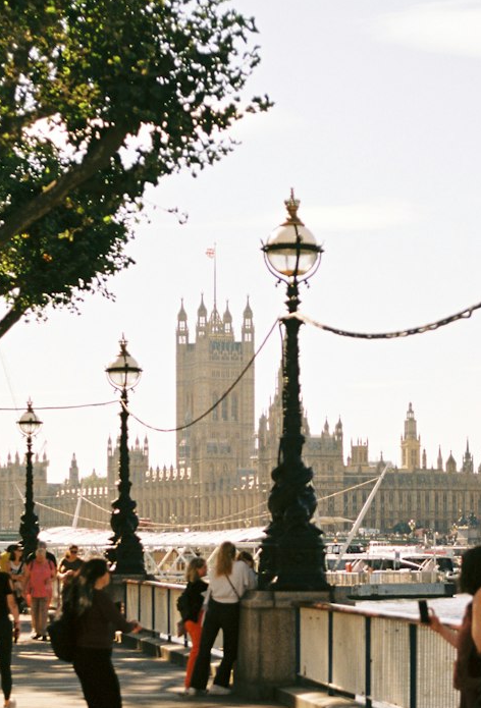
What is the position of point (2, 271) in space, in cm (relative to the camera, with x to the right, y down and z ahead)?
(-289, -100, 2207)

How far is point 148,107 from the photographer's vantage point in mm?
17196

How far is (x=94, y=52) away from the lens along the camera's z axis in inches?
679

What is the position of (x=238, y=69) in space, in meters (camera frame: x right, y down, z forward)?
(-0.01, -2.82, 18.05)

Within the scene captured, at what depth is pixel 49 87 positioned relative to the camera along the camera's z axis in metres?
17.3

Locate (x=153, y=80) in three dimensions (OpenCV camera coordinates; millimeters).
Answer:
(-827, -2599, 17332)

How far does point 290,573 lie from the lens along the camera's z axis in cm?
1617

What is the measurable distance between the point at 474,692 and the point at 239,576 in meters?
8.34

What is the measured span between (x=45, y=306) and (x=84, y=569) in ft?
36.4

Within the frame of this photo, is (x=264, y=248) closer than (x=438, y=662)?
No

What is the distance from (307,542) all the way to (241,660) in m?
1.54

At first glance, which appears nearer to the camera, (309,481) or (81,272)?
(309,481)

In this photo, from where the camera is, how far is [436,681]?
1199 cm

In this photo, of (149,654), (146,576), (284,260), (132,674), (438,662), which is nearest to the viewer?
(438,662)

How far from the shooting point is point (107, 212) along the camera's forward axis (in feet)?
64.9

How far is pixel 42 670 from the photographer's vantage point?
22239mm

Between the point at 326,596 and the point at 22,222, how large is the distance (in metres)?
4.48

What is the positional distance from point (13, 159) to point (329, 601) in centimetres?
589

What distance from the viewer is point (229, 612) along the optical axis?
54.9 feet

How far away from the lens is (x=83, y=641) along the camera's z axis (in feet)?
37.5

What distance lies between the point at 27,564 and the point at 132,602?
2.06 meters

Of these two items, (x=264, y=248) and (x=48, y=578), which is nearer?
(x=264, y=248)

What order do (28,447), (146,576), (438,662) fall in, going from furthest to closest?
(28,447)
(146,576)
(438,662)
